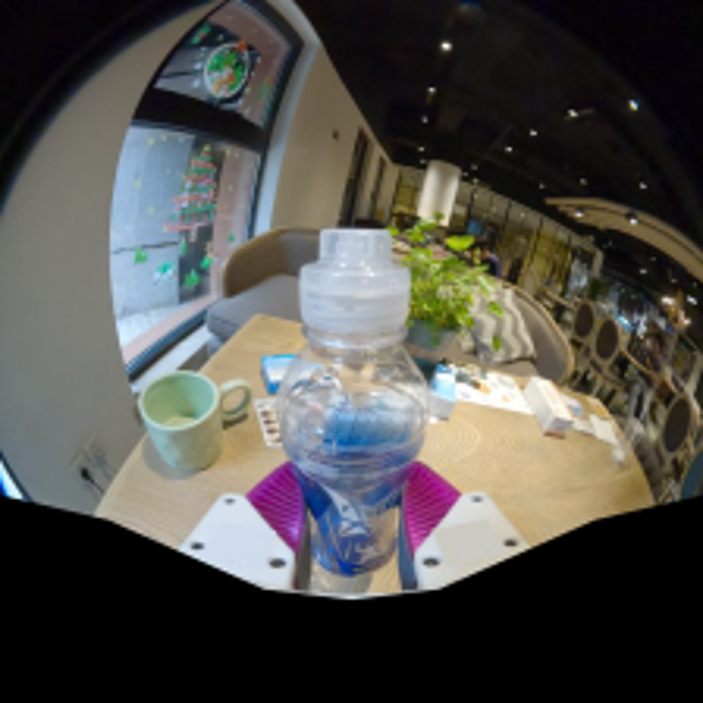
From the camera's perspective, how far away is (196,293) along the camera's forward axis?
1.254 metres

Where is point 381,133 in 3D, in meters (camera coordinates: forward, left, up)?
(3.488, -0.470, 3.628)

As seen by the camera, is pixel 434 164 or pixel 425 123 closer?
pixel 425 123

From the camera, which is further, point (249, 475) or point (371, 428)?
point (249, 475)

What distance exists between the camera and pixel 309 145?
167.8cm

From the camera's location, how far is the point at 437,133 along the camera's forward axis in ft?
11.541

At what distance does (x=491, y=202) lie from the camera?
5.015 m

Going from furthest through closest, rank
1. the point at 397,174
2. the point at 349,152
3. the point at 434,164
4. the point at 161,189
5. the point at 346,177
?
the point at 397,174 → the point at 434,164 → the point at 346,177 → the point at 349,152 → the point at 161,189

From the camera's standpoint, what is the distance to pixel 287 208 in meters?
1.791

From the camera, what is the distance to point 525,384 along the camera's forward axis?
2.089ft

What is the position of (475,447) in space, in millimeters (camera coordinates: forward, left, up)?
(403, -203, -161)

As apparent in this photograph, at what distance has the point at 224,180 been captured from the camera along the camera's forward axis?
1126 mm

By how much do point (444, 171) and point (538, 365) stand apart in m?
4.504

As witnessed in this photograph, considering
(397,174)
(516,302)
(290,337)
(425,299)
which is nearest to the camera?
(425,299)

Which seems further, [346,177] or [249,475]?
[346,177]

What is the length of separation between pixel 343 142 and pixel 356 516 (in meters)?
3.355

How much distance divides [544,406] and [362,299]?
60.5cm

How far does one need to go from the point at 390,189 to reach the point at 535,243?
12.046ft

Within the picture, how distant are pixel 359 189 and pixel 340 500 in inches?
188.30

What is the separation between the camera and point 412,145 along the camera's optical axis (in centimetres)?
398.5

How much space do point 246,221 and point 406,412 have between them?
5.971ft

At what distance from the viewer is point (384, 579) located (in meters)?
0.202

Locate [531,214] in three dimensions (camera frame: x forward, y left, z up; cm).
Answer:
(482.2, -422.0, 318.8)
